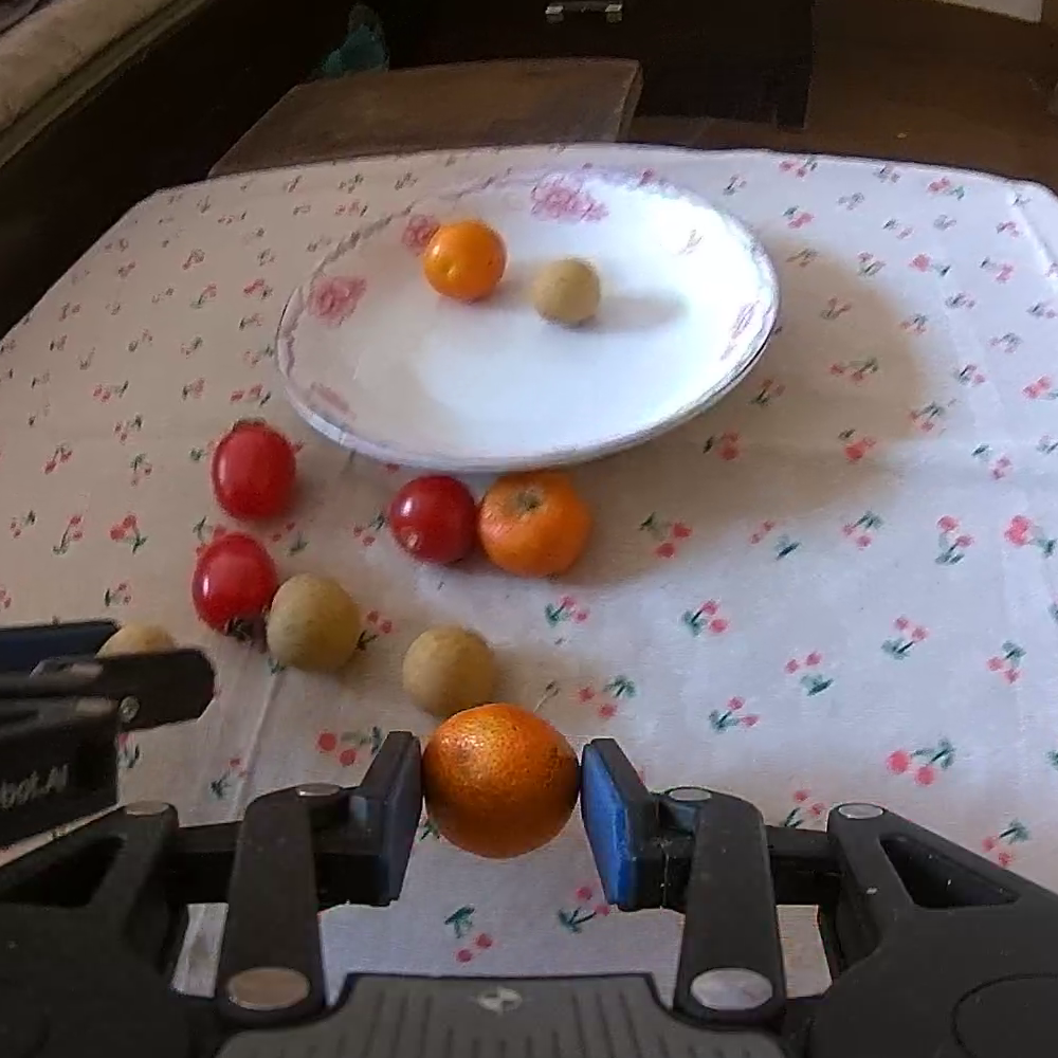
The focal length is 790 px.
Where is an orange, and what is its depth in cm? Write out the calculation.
Position in the image: (499, 770)
Endpoints: (489, 705), (514, 855)
Size in pixels = √((514 - 489)² + (855 - 705)²) = 152 px
Physical size ≈ 2.7 cm
Depth = focal length × physical size / size in pixels = 790 × 2.7 / 152 = 14.0 cm
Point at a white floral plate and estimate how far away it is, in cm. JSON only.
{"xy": [405, 374], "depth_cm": 29.6}
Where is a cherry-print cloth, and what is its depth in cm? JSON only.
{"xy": [934, 575], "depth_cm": 21.7}
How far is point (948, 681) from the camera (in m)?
0.198
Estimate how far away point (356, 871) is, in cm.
9.2
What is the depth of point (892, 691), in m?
0.200
